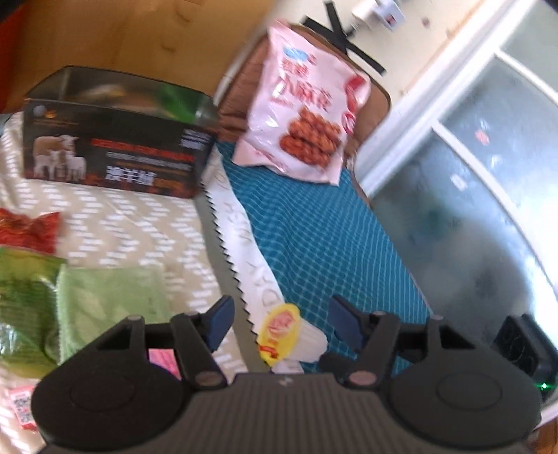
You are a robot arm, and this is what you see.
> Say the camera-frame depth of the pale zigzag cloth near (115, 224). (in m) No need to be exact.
0.19 m
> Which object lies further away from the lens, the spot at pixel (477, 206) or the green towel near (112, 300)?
the spot at pixel (477, 206)
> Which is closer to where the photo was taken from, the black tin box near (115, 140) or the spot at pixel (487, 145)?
the black tin box near (115, 140)
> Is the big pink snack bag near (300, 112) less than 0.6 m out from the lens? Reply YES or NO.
YES
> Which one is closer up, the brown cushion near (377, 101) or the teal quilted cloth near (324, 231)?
the teal quilted cloth
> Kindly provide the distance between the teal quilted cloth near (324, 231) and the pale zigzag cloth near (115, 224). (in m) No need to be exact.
0.26 m
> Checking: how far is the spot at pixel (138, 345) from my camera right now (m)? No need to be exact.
0.07 m
